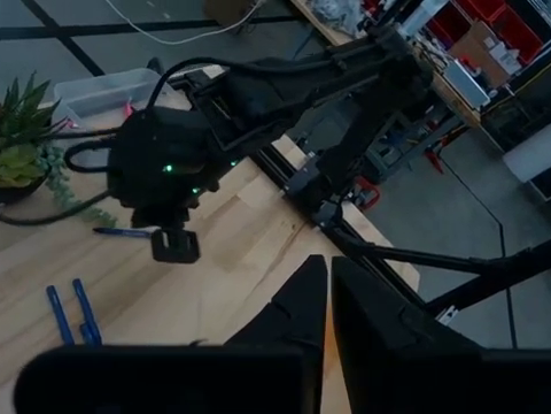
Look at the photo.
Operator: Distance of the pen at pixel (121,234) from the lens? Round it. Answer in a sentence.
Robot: Relative to the camera, the pen at pixel (121,234) sits at a depth of 0.5 m.
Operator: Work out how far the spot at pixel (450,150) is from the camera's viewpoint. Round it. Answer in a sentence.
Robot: The distance between the lens and the spot at pixel (450,150) is 5.1 m.
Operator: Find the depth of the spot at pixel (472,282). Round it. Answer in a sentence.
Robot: Measured from the camera, the spot at pixel (472,282) is 0.7 m away.
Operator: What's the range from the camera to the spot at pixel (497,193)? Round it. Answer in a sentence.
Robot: From where the picture was taken, the spot at pixel (497,193) is about 5.2 m away.
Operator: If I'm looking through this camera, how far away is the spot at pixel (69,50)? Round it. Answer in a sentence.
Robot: Relative to the camera, the spot at pixel (69,50) sits at a depth of 2.0 m.
